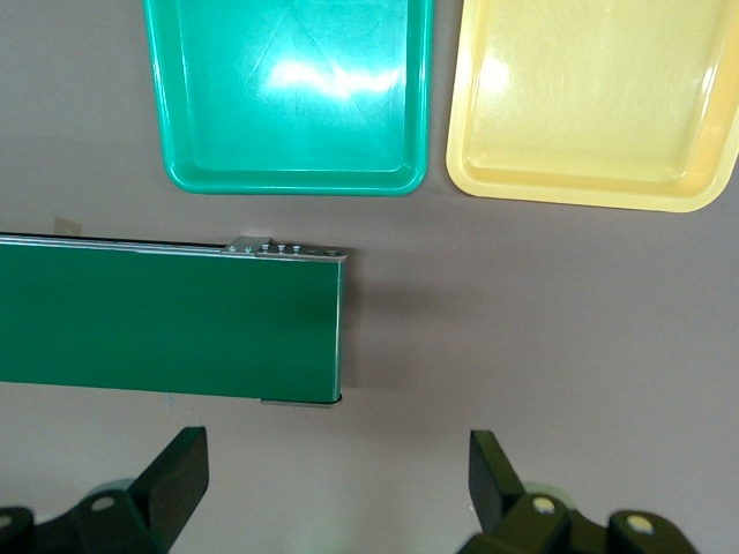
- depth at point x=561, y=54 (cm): 40.6
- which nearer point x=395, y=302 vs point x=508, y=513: point x=508, y=513
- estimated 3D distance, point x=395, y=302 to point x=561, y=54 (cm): 28.8
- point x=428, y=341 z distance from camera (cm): 50.5
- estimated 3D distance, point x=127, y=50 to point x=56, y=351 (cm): 30.2
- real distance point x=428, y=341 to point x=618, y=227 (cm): 23.0
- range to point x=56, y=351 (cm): 44.3
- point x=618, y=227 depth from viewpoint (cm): 45.6
